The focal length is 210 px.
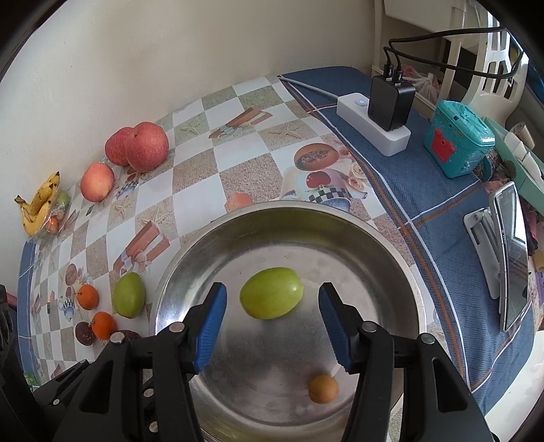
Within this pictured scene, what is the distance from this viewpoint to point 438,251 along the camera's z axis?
0.158 m

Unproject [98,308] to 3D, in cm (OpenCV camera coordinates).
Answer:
(-23.7, 10.3, 20.0)

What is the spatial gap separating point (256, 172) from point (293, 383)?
0.213 m

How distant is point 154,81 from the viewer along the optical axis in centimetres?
27.4

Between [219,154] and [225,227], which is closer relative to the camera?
[225,227]

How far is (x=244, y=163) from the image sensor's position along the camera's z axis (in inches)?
9.09

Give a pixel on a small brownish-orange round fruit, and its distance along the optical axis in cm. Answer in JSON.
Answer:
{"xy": [323, 388], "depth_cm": 12.2}

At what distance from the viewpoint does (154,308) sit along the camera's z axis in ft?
0.515

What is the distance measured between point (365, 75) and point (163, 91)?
420 mm

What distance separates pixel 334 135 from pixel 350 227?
0.131 metres

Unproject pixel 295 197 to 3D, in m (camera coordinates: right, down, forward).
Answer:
(0.025, -0.037, 0.209)

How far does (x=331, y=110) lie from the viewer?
0.269m

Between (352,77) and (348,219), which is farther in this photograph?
(352,77)

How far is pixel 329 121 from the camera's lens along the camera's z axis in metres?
0.259

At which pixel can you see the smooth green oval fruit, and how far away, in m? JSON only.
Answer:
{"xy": [271, 298], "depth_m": 0.147}

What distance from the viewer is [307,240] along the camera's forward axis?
18.7 cm

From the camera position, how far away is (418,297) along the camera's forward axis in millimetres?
125

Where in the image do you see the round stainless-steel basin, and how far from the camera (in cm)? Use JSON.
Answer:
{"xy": [340, 218], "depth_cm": 16.4}

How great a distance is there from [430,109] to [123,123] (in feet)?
2.022

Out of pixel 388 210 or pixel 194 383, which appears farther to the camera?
pixel 388 210
